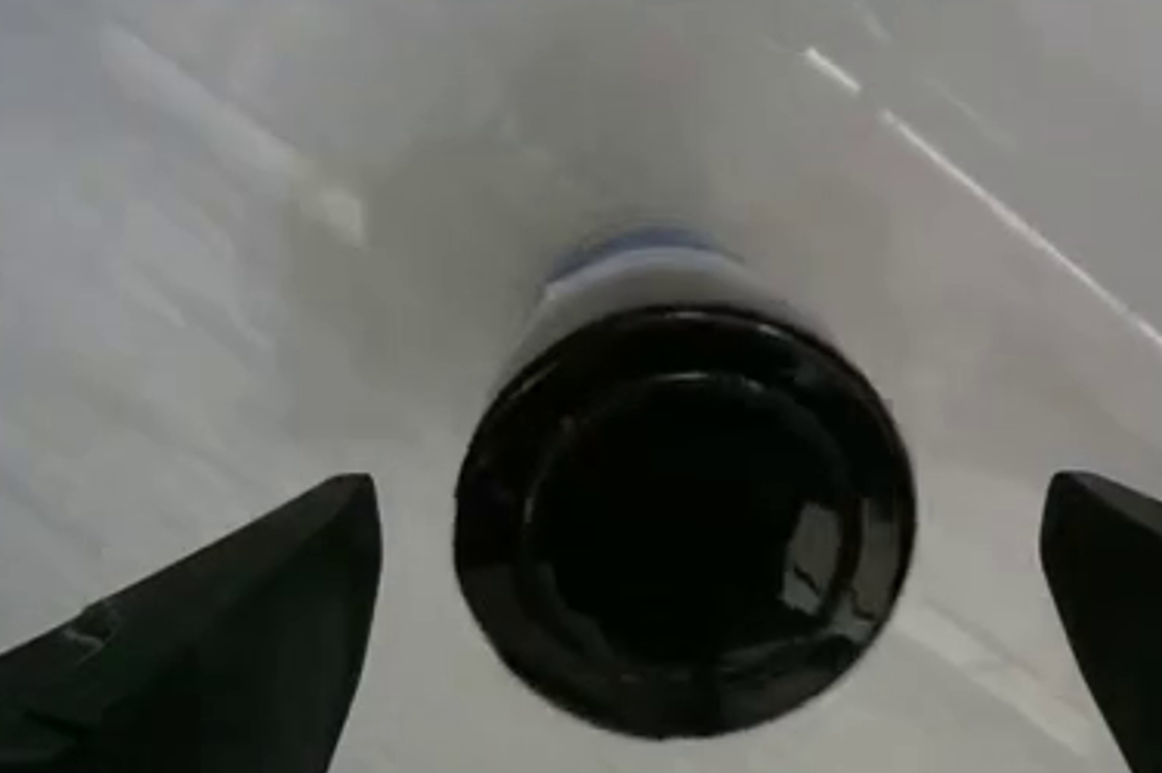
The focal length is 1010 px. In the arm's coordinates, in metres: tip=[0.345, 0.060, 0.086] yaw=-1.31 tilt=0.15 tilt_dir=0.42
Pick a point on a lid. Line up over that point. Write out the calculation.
Lid: at (684, 517)
Where the gripper would land: (732, 533)
Error right in the picture ≈ -0.006 m
Error up in the picture ≈ 0.007 m
Picture right, in the arm's axes = (cos(yaw), sin(yaw)) = (cos(-1.31), sin(-1.31)) = (0.258, -0.966)
Picture up, in the arm's axes = (-sin(yaw), cos(yaw)) = (0.966, 0.258)
Move = error right * picture right + error up * picture up = -0.006 * (0.258, -0.966) + 0.007 * (0.966, 0.258) = (0.005, 0.008) m
New position = tip + move = (0.345, 0.060) + (0.005, 0.008) = (0.350, 0.068) m
Length of the move = sqrt(0.005^2 + 0.008^2) = 0.009 m
Lined up to begin with (within 0.02 m)? 0.009 < 0.02, so yes
